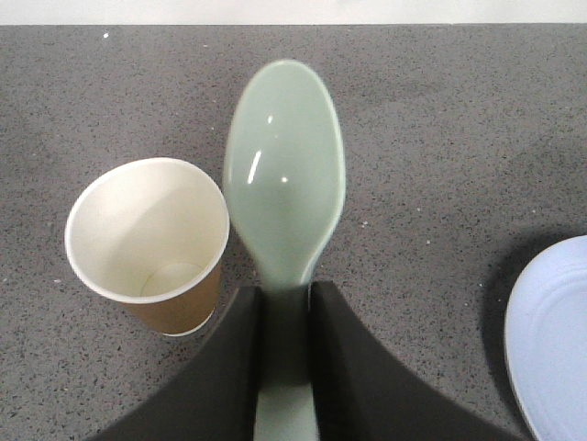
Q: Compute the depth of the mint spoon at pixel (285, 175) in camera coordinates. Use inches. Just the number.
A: 4.9
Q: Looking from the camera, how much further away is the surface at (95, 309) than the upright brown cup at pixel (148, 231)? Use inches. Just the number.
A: 1.8
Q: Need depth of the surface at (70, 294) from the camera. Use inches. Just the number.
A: 14.0
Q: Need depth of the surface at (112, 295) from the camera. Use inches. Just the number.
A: 8.9
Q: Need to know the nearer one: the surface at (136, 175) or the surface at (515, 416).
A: surface at (136, 175)
